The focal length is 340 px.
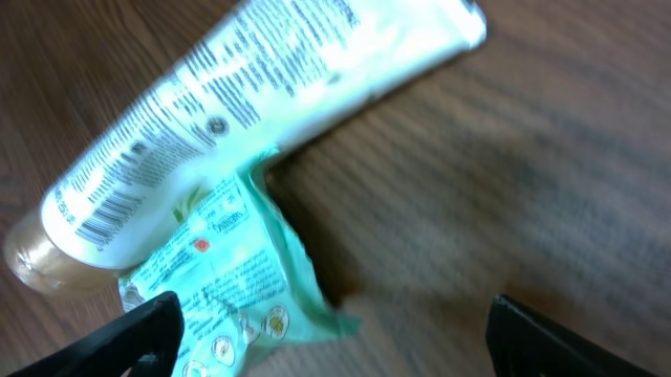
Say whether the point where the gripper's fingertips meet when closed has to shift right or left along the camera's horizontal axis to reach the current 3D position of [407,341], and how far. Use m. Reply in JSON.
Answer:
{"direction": "right", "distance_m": 0.030}

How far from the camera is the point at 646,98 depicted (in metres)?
0.111

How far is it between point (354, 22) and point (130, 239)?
0.411 ft

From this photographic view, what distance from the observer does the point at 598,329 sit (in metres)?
0.110

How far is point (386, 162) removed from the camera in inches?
5.65

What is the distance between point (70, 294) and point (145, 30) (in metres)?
0.159

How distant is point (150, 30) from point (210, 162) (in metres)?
0.131

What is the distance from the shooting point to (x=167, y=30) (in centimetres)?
20.4

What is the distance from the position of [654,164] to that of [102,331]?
161 millimetres

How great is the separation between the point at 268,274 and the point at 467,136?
0.303ft

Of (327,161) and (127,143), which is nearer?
(127,143)

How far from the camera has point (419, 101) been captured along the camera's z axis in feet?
0.461

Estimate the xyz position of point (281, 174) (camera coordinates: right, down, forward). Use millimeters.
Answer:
(-24, -6, 163)

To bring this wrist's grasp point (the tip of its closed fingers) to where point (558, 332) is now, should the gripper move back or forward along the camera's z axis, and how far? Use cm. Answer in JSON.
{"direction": "back", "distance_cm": 2.6}

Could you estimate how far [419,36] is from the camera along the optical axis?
122 mm

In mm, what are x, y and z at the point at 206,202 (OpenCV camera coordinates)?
(-51, 6, 138)

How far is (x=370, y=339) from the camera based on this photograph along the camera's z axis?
13.9 centimetres

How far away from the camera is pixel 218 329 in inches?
5.39

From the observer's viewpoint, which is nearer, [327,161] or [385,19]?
[385,19]

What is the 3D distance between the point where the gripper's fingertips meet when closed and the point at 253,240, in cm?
4.8

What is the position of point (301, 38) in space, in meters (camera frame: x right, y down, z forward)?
(-0.011, -0.053, 0.120)

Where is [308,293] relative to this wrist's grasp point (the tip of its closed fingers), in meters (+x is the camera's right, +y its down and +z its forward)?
(-0.008, 0.003, 0.026)

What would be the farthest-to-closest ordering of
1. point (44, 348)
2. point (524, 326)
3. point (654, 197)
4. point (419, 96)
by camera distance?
point (44, 348) → point (419, 96) → point (654, 197) → point (524, 326)

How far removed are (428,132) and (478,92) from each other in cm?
2.4

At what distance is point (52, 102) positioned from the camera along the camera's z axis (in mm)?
245

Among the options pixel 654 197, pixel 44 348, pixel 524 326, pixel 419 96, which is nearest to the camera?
pixel 524 326
